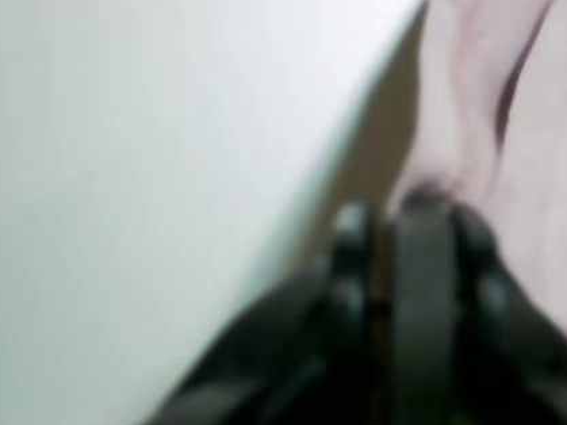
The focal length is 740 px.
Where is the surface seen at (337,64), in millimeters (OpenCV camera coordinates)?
(15, -37, 191)

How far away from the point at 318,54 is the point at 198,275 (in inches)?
2.48

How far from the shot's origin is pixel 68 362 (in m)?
0.176

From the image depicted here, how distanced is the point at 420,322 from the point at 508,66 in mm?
98

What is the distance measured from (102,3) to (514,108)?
10.1 cm

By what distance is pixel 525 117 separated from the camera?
17.1 cm

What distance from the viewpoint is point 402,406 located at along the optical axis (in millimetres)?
95

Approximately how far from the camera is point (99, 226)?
0.594 feet

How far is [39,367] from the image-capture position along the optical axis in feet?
0.575

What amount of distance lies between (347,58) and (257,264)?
0.057m

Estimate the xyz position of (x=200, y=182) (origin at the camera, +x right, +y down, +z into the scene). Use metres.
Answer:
(-0.019, -0.007, 0.184)

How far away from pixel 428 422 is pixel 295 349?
0.072ft

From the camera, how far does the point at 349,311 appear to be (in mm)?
97

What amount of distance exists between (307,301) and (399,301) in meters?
0.012

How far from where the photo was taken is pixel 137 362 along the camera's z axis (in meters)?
0.177

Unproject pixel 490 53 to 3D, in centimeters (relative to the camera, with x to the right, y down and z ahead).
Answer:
(4.9, -3.7, 17.1)

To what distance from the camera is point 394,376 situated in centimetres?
9.6

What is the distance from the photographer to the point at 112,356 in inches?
6.95
